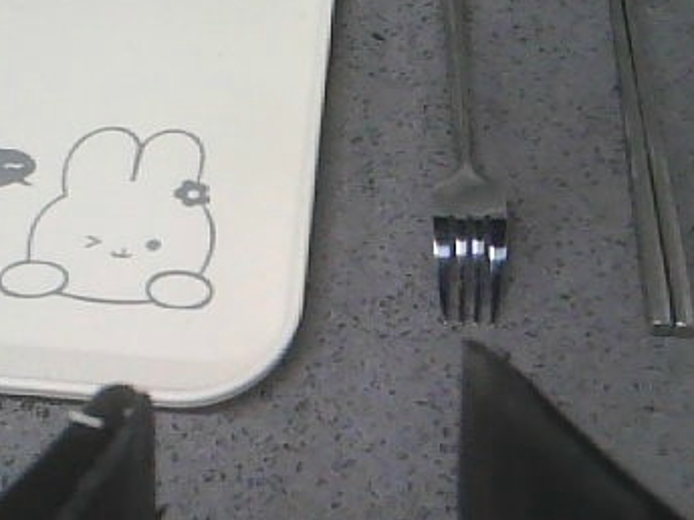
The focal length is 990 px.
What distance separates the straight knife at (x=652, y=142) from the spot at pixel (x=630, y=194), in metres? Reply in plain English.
The Euclidean distance from the straight knife at (x=652, y=142) to the spot at pixel (x=630, y=194) measures 0.02 m.
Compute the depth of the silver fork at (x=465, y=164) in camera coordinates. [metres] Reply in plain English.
The silver fork at (x=465, y=164) lies at roughly 0.33 m from the camera.
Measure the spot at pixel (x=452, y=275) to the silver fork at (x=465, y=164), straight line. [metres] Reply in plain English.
Straight-line distance, the spot at pixel (x=452, y=275) to the silver fork at (x=465, y=164): 0.04 m.
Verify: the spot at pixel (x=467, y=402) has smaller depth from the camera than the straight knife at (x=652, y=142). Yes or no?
Yes.
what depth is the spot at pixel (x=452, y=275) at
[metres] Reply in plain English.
Looking through the camera, the spot at pixel (x=452, y=275) is about 0.31 m away.
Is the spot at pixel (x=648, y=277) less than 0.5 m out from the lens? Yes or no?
Yes.
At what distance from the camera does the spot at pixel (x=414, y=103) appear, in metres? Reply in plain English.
Along the camera's viewing axis, the spot at pixel (x=414, y=103) is 0.35 m out.
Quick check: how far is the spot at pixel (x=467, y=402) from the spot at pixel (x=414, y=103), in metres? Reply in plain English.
The direct distance between the spot at pixel (x=467, y=402) and the spot at pixel (x=414, y=103) works out to 0.25 m.
